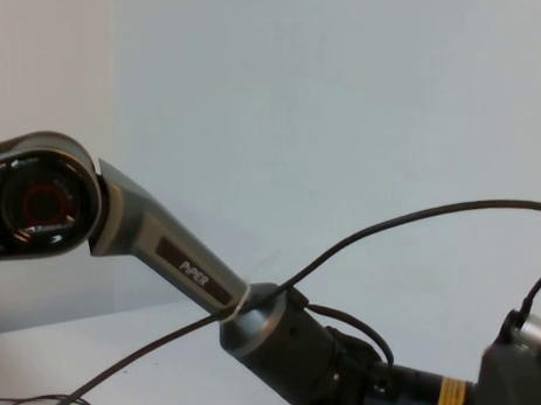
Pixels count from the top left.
[request] Pixel (227, 8) — depth?
[reply] 975 millimeters from the camera.
[request] Report the depth value at pixel (46, 42).
[reply] The depth is 1049 millimeters.
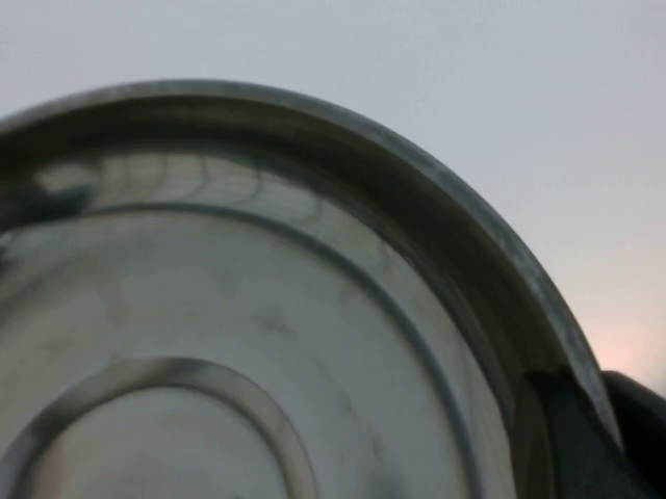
[request] Pixel (378, 67) — depth?
[reply] 547 millimeters from the camera.
[request] Report the depth value at pixel (144, 27).
[reply] The depth is 501 millimeters.
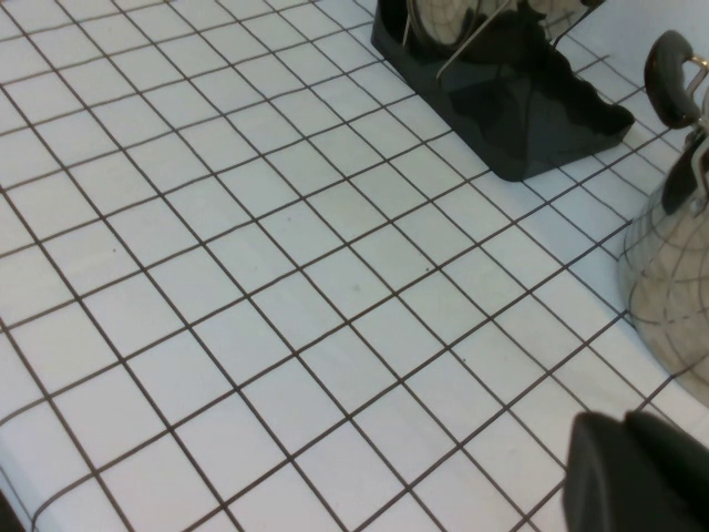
[request] Pixel (259, 88) — depth?
[reply] 542 millimeters from the camera.
[request] Report the depth value at pixel (328, 87).
[reply] The depth is 559 millimeters.
